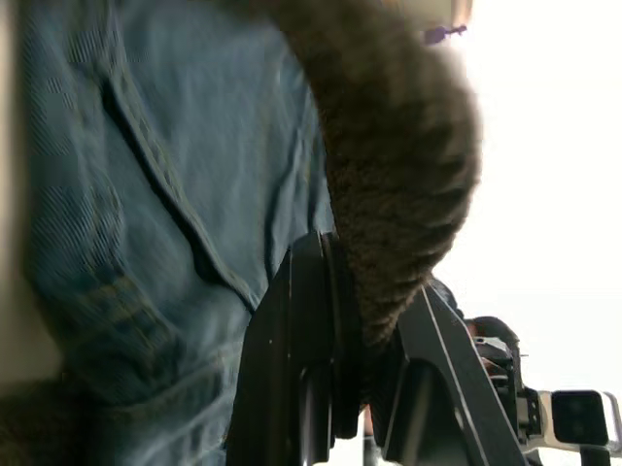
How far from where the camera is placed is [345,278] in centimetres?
6.8

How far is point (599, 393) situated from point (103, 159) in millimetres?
354

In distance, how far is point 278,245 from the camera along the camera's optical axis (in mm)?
253

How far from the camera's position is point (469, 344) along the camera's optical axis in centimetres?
6.3

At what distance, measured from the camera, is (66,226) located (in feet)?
0.36

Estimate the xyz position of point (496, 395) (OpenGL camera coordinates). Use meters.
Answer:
(0.029, -0.025, -0.058)

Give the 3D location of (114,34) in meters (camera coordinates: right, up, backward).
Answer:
(-0.063, 0.064, -0.123)

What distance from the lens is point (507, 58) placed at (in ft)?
2.72

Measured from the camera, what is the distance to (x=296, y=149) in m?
0.29

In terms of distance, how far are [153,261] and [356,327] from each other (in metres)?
0.10

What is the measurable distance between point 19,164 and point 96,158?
2.1cm

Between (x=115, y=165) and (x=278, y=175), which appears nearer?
(x=115, y=165)

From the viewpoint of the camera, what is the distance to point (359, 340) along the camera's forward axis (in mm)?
61

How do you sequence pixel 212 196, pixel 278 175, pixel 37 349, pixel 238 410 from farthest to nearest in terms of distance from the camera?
pixel 278 175
pixel 212 196
pixel 37 349
pixel 238 410

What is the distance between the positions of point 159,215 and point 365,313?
0.352 ft

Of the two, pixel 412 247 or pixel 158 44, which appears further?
pixel 158 44

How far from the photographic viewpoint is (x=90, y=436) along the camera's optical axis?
0.12 metres

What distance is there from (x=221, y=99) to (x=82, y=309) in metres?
0.12

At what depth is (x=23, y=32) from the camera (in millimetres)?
105

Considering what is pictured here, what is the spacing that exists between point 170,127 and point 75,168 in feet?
0.15

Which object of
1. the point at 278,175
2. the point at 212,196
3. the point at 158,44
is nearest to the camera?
the point at 158,44

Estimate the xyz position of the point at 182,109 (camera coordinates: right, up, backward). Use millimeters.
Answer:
(-52, 50, -157)

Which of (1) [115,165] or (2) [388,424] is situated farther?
(1) [115,165]
